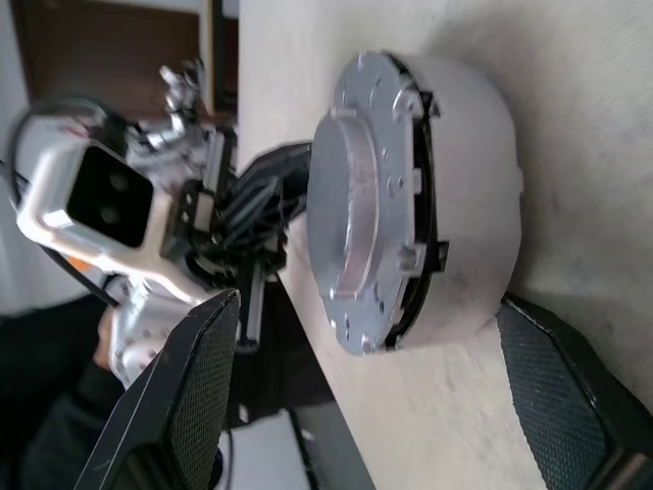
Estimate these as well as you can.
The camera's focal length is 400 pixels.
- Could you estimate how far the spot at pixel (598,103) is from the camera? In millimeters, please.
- About 80 mm.
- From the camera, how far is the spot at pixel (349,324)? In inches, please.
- Somewhere near 4.3 in.
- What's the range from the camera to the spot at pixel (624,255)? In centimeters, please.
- The camera is 7.8 cm from the spot at pixel (624,255).
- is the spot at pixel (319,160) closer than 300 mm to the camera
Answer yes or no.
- yes
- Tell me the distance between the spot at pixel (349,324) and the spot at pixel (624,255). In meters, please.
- Just about 0.063 m.
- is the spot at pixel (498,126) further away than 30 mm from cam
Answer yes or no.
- yes
